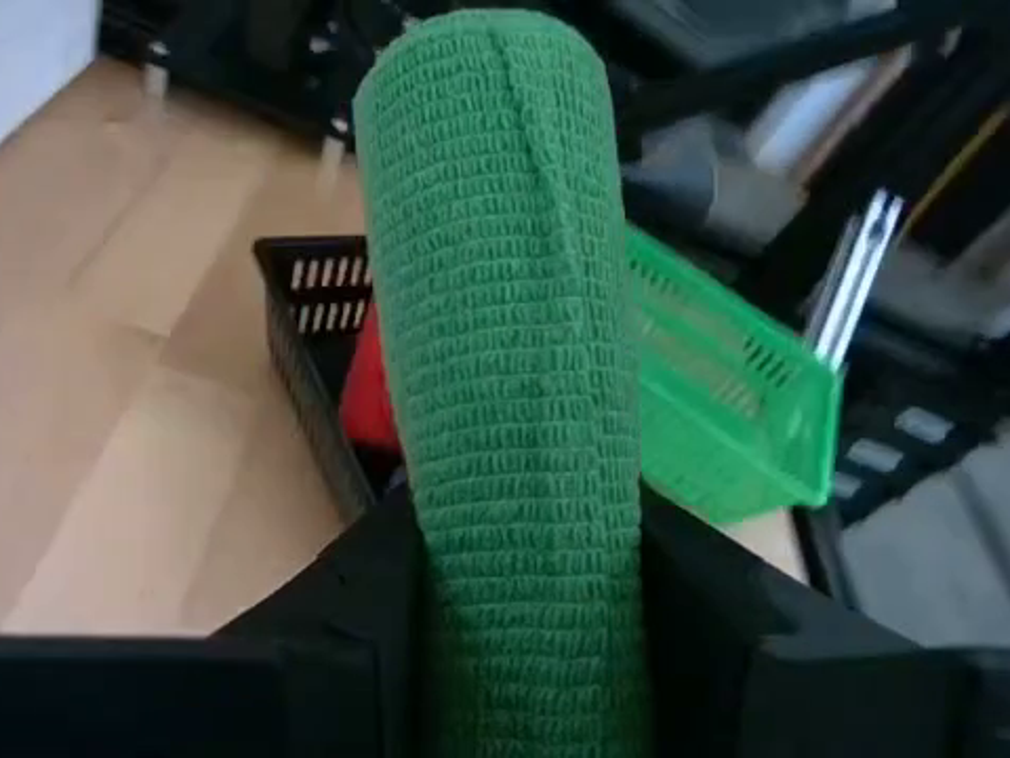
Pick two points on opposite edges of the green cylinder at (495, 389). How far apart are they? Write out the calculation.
True size ≈ 3.1 cm
Endpoints: (391, 402), (634, 374)
Size in the image = √((634 - 391)² + (402 - 374)²) = 245 px
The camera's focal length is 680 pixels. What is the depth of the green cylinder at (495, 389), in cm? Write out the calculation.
Distance = focal length · true size / size in the image = 680 · 3.1 / 245 = 8.6 cm
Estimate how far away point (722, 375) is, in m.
0.404
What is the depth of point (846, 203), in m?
0.408
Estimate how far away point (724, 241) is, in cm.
47.9
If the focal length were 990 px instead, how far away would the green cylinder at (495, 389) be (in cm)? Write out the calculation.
Distance = focal length · true size / size in the image = 990 · 3.1 / 245 = 12.5 cm
